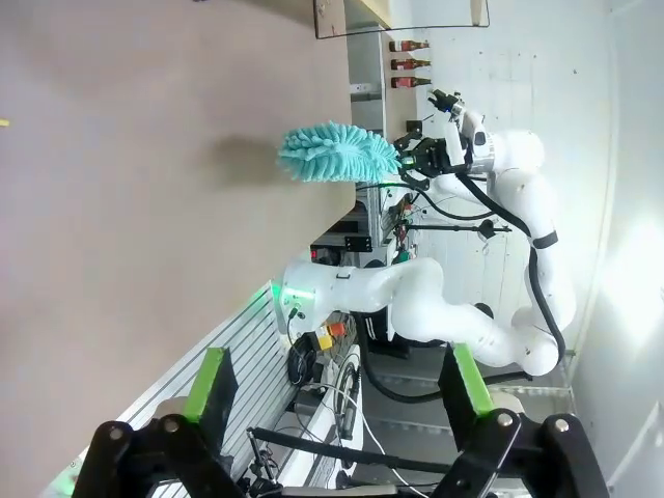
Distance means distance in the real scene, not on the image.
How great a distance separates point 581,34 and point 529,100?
85.4 centimetres

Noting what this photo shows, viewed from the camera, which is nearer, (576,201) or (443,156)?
(443,156)

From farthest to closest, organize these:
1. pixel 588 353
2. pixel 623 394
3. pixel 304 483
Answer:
pixel 588 353, pixel 623 394, pixel 304 483

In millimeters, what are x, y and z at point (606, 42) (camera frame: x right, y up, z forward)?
(2437, 1886, 2303)

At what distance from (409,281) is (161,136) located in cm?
65.3

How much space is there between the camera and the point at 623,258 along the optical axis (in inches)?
104.38

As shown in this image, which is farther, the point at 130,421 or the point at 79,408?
the point at 130,421

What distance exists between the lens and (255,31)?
508mm

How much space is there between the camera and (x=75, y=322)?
0.28 m

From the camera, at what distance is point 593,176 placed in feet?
9.24

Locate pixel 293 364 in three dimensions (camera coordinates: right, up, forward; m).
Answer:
(-0.111, -0.314, 1.040)

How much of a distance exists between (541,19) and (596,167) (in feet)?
4.67

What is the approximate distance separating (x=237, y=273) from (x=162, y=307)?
0.498 feet

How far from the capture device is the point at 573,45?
8.010ft

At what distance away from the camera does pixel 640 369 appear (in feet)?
7.21

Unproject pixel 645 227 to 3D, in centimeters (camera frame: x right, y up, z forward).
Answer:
(252.0, 21.5, 226.7)

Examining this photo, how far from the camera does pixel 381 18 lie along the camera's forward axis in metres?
0.59

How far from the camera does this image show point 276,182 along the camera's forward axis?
61.5cm

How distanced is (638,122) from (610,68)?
583 millimetres

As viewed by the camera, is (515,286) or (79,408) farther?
(515,286)

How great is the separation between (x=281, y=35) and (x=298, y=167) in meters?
0.32

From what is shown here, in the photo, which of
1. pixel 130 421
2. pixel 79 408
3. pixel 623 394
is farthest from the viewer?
pixel 623 394

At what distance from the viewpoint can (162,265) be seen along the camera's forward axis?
1.268 ft
